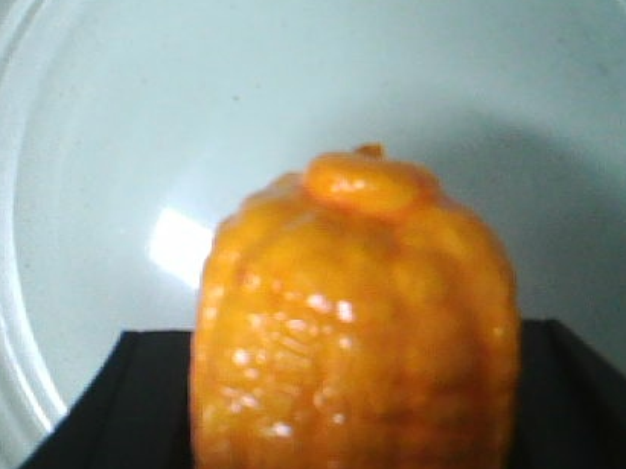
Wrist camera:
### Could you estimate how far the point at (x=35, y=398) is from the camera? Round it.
18 cm

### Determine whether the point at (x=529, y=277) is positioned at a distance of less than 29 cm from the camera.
yes

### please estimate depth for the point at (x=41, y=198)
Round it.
17 cm

